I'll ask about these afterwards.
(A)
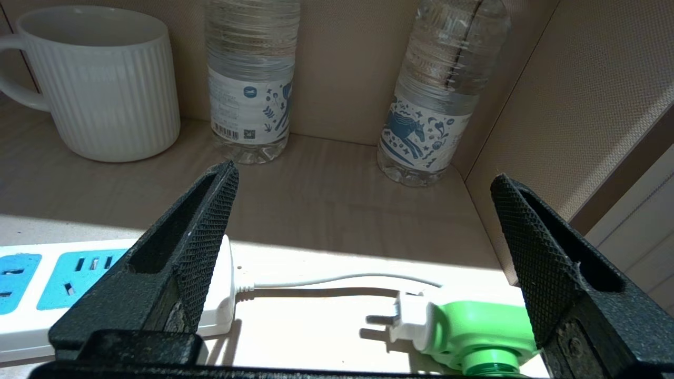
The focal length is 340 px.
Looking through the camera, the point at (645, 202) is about 21.1 cm away.
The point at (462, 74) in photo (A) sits 27.9 cm from the camera.
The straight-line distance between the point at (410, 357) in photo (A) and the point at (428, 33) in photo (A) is 25.3 cm.
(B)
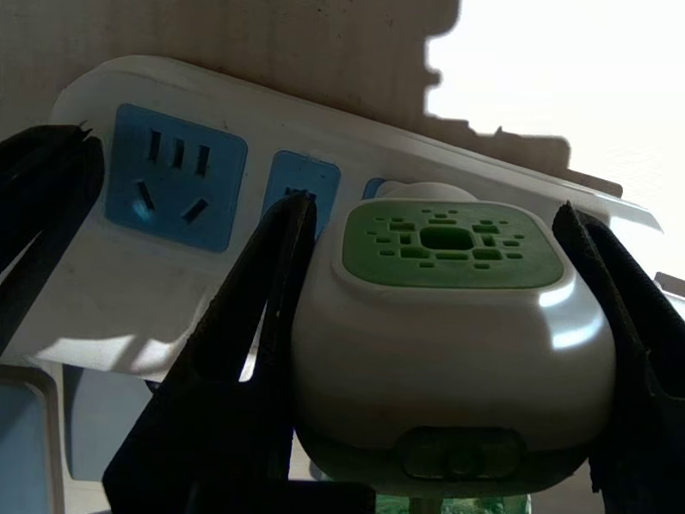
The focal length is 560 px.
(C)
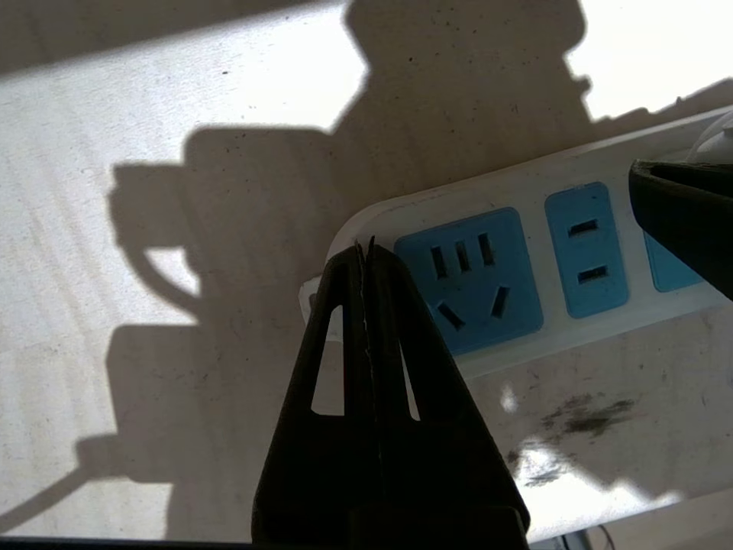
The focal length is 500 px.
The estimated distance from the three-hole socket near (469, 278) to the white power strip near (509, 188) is 2.8 cm.
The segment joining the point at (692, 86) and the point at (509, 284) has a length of 9.3 cm.
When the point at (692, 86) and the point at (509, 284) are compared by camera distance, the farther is the point at (692, 86).
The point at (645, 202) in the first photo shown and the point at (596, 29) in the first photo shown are 13.5 cm apart.
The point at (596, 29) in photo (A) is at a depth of 25.3 cm.
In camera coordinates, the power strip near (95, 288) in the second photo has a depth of 20.2 cm.
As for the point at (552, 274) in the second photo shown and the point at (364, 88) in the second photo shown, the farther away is the point at (364, 88) in the second photo shown.
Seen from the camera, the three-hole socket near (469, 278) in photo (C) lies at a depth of 14.5 cm.
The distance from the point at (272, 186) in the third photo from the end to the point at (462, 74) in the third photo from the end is 19.4 cm.
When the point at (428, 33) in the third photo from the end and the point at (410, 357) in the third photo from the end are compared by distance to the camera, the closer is the point at (410, 357) in the third photo from the end.
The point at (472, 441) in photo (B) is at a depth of 7.4 cm.
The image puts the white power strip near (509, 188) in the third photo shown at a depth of 14.6 cm.
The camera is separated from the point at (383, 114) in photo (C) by 15.6 cm.
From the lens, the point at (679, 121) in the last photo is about 16.1 cm away.
